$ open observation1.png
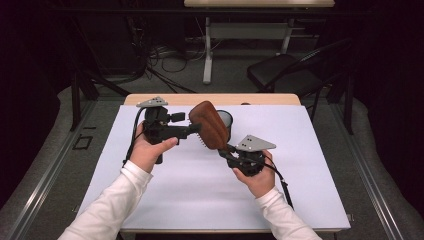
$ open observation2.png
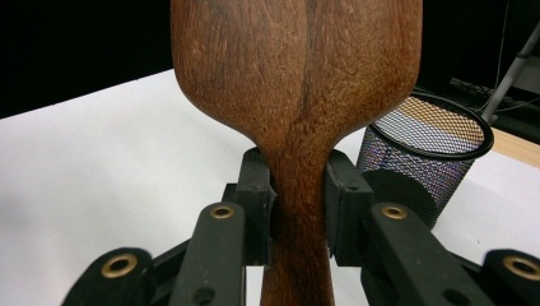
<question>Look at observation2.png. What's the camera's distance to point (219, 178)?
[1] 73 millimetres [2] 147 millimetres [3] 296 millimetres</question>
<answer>3</answer>
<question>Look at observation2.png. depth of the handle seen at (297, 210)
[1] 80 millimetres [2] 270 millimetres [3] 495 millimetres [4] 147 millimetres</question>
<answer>1</answer>
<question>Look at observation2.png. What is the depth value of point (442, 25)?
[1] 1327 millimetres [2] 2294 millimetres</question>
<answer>1</answer>
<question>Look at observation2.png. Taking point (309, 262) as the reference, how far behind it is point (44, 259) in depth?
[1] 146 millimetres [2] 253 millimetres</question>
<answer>1</answer>
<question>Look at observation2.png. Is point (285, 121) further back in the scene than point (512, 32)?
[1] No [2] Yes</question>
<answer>1</answer>
